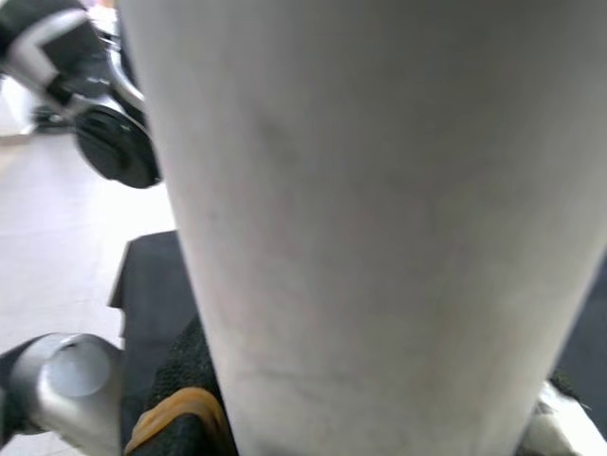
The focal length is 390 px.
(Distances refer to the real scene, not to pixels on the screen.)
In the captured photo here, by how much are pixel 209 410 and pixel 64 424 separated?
0.37m

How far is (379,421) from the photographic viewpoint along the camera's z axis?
6.0 cm

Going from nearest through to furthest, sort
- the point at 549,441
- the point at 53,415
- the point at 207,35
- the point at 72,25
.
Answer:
the point at 207,35, the point at 549,441, the point at 72,25, the point at 53,415

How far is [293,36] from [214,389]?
0.187ft

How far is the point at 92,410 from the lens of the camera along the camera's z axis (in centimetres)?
33.6

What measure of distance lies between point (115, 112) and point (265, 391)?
23.1 centimetres

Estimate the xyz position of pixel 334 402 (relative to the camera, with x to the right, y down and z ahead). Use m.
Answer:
(0.005, 0.027, 0.060)

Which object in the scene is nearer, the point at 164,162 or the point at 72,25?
the point at 164,162

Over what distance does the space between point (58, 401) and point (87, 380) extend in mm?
28

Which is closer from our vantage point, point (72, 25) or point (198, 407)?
point (198, 407)

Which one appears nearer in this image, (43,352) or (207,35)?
(207,35)

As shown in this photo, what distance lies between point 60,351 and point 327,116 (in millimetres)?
412

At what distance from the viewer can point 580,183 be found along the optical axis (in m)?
0.05

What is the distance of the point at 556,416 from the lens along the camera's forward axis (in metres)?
0.07

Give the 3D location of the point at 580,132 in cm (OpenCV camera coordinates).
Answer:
(3.1, -1.1, 4.3)

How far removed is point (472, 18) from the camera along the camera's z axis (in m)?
0.04

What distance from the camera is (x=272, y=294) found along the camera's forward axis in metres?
0.05

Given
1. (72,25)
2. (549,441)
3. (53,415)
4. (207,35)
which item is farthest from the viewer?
(53,415)

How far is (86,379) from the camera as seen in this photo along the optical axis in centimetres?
34.4

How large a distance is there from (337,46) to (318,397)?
0.05m

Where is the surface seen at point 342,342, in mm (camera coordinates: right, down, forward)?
(6, 17, 55)

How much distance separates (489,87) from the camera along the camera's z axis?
0.133ft

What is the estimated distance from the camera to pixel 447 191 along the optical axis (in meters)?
0.04
